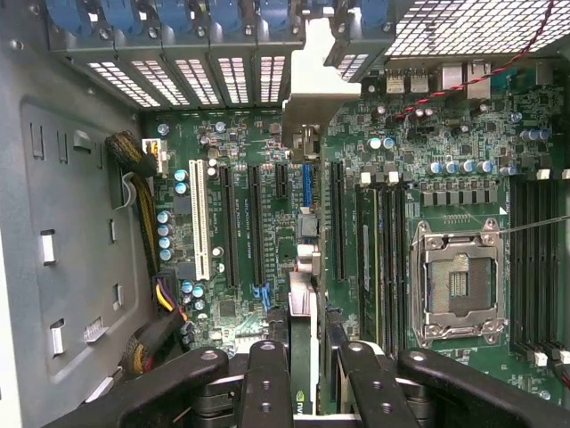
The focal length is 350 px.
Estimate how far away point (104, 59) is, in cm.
15.7
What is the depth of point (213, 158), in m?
0.26
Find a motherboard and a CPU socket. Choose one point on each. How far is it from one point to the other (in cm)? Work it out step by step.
Motherboard: at (424, 195), depth ≈ 26.7 cm
CPU socket: at (458, 294), depth ≈ 27.4 cm
Offset across the image ≈ 8.3 cm
Depth offset = 27.4 − 26.7 = 0.7 cm
Total distance = √(offset across the image² + depth offset²) = √(8.3² + 0.7²) = 8.3 cm
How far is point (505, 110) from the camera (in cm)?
27.0
